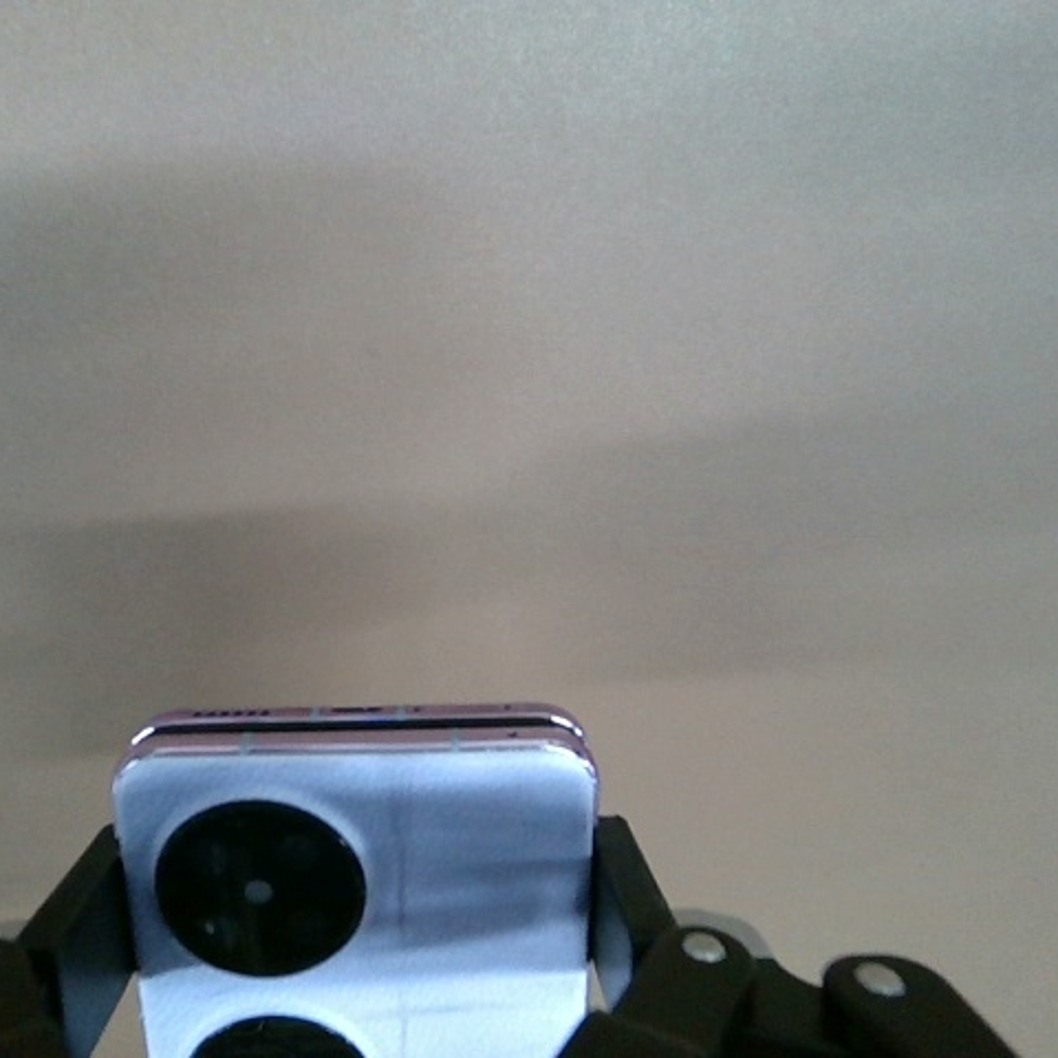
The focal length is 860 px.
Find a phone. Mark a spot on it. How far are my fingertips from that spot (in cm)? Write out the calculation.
Where the fingertips would meet: pixel (365, 843), depth ≈ 16.4 cm
Phone: pixel (360, 880), depth ≈ 12.5 cm
Ahead = object depth − fingertip depth = 12.5 − 16.4 = -3.9 cm
Right of the fingertips ≈ 0.2 cm
Down from the fingertips ≈ -0.9 cm
Total distance = √(ahead² + right² + down²) = √((-3.9)² + 0.2² + (-0.9)²) = 4.0 cm
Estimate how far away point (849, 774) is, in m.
0.336
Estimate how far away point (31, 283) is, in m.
0.238
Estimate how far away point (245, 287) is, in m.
0.242
